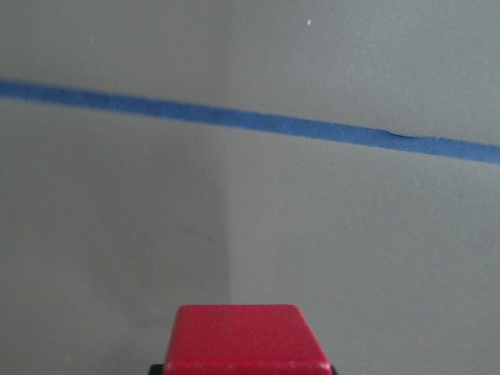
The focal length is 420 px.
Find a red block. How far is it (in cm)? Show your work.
Location: (217, 339)
Opposite edges: (171, 340), (315, 340)
Apparent size = 315 - 171 = 144 px
True size ~ 4.5 cm
Distance = focal length * true size / apparent size = 420 * 4.5 / 144 = 13.1 cm
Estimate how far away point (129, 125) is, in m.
0.222
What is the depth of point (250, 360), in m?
0.118
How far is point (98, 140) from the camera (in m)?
0.220
